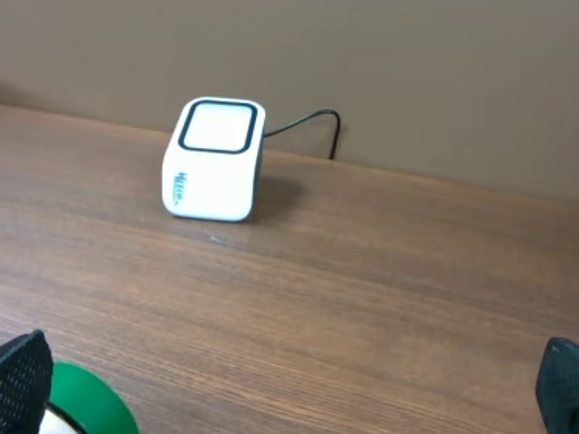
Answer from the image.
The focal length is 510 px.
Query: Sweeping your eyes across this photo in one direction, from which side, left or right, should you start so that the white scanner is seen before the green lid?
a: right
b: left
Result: a
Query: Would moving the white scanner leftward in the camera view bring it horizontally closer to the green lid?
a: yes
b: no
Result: a
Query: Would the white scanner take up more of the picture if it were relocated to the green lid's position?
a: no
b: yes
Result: b
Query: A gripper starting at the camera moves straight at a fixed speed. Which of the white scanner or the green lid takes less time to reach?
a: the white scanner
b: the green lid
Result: b
